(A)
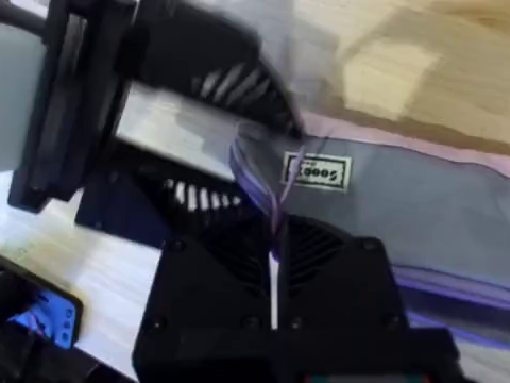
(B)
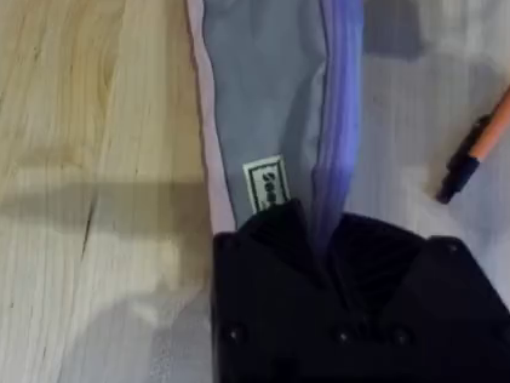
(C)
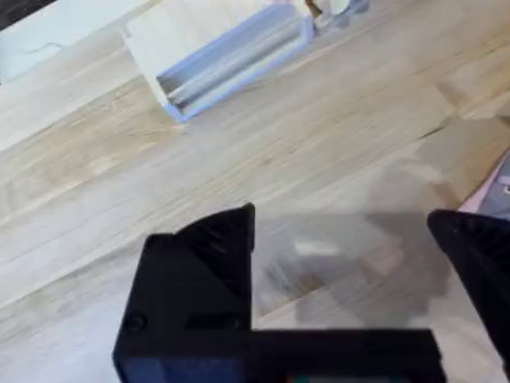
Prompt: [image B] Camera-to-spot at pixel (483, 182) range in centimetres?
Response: Approximately 30.0 cm

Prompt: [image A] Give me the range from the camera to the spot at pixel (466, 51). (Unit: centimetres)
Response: Approximately 24.5 cm

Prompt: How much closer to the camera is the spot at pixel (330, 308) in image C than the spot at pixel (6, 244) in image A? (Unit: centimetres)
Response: 7.3 cm

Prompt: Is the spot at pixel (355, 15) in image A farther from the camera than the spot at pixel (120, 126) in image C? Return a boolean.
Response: False

